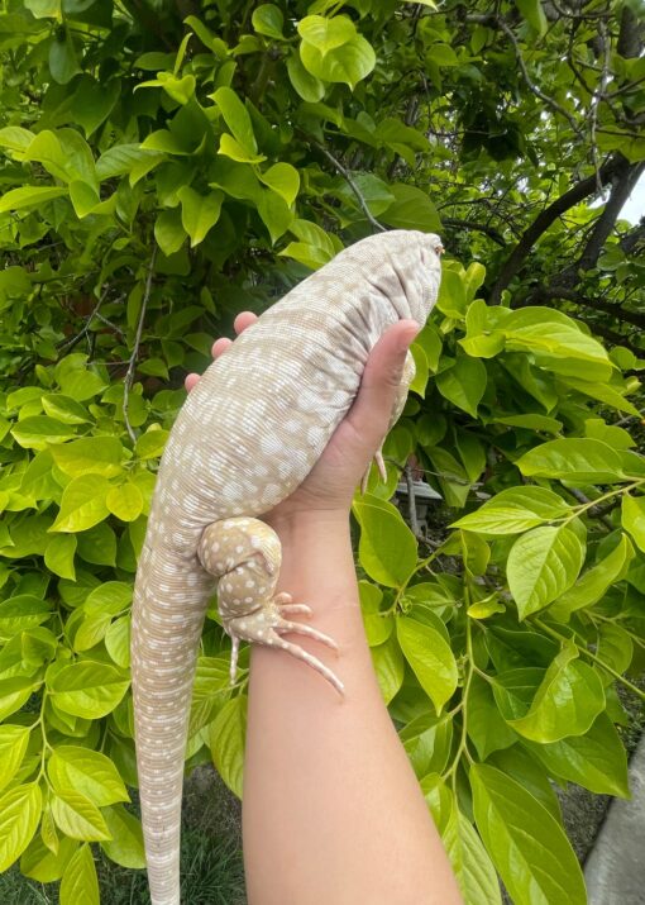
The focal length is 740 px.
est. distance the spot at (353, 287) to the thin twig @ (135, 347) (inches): 8
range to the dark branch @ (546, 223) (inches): 37
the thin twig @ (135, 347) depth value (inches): 27
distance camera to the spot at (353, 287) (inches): 25
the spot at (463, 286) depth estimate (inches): 24
